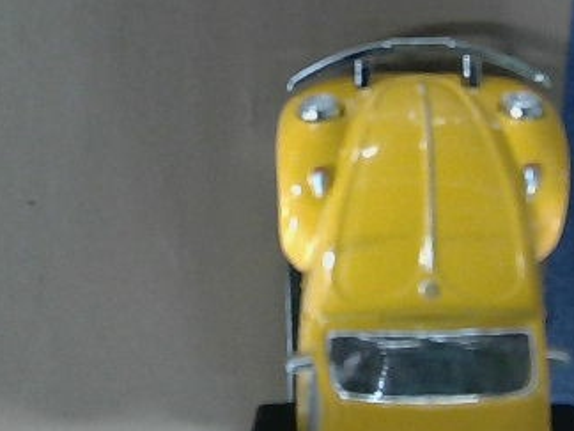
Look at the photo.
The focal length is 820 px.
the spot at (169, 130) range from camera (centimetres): 15.4
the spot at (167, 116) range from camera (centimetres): 15.4
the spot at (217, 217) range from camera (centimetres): 15.9
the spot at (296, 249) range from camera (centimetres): 13.7
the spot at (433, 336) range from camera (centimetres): 12.6
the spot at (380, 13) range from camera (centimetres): 14.7
